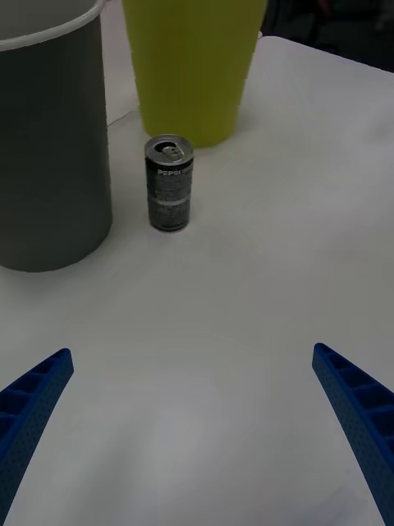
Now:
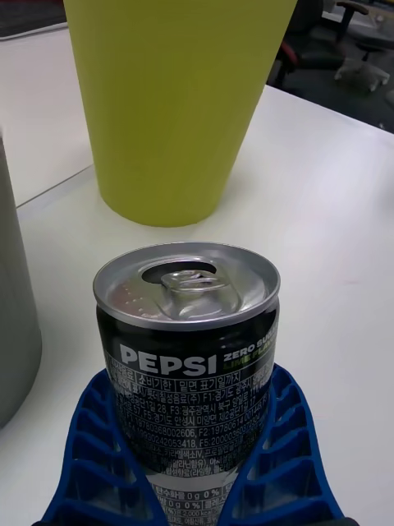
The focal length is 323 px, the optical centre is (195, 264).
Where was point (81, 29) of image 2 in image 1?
[134, 4]
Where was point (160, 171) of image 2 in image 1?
[186, 103]
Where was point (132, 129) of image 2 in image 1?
[167, 72]
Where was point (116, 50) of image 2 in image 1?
[156, 17]
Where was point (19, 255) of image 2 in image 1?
[108, 137]
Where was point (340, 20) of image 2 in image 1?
out of view
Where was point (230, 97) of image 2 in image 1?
[231, 45]
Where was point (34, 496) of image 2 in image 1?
[115, 278]
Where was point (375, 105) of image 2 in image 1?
out of view
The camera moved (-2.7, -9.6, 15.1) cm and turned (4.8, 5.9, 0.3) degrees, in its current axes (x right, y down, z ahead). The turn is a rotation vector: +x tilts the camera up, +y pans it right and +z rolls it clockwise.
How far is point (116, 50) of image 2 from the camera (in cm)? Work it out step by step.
Match in image 1: (156, 17)
Lens distortion: small
With the camera's turn undone = (156, 17) rotated by (-4.8, -5.9, -0.3) degrees = (124, 54)
Disparity in x = 124 - 116 = 8 px, too small to triangulate
Depth by eye ≈ 23.1 cm
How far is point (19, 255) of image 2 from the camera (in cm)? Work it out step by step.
Match in image 1: (108, 137)
Lens distortion: small
With the camera's turn undone = (108, 137) rotated by (-4.8, -5.9, -0.3) degrees = (74, 164)
Disparity in y = 164 - 255 = -91 px
Pixels from centre = 164 - 264 = -100 px
Depth = (focal length × move down - pixels from centre × move ahead) / disparity = (323 × (-9.6) - (-100) × 15.1) / (-91) = (-3100.8 - (-1510)) / (-91) = -1590.8 / (-91) = 17.5 cm
